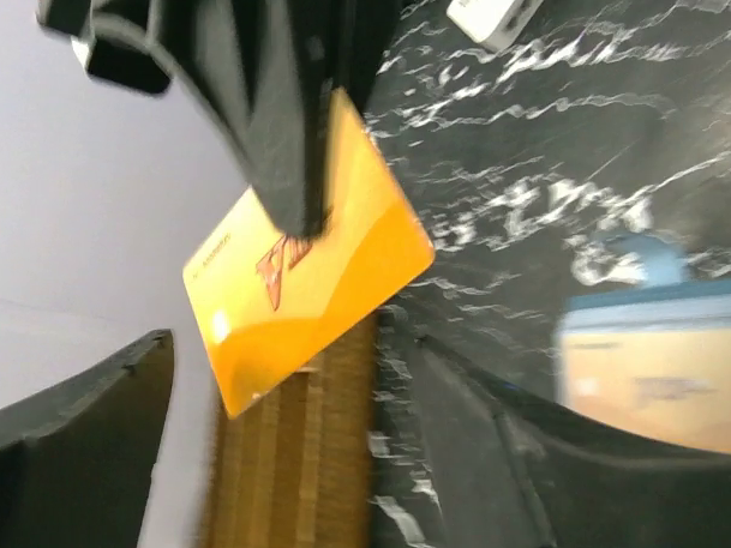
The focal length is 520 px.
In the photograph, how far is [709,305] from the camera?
25.1cm

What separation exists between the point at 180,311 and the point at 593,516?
69.5cm

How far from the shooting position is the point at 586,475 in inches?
2.79

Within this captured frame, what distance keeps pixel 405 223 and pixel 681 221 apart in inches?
8.99

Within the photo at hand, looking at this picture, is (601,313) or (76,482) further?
(601,313)

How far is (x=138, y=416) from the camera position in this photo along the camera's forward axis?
4.84 inches

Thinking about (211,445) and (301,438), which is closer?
(301,438)

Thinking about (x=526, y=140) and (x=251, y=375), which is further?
(x=526, y=140)

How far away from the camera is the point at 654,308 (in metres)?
0.27

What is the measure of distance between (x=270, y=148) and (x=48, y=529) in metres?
0.10

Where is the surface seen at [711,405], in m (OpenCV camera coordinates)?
(0.147, 0.057, 0.240)

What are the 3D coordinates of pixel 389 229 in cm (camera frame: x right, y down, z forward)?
(0.5, -1.0, 11.5)

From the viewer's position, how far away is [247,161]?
13.5cm

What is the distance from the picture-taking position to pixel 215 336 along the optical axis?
154mm

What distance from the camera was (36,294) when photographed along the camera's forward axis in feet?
1.97

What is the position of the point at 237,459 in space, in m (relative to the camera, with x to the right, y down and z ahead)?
(-0.142, 0.205, 0.557)

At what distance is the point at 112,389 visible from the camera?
104 millimetres

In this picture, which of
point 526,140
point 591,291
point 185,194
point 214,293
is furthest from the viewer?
point 185,194

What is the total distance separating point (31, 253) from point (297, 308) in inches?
23.69

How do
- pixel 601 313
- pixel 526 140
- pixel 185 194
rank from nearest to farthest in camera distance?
pixel 601 313 → pixel 526 140 → pixel 185 194

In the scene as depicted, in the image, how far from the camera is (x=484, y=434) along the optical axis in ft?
0.35

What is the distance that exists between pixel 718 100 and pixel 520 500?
0.27 m

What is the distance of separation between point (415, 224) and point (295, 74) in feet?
0.15
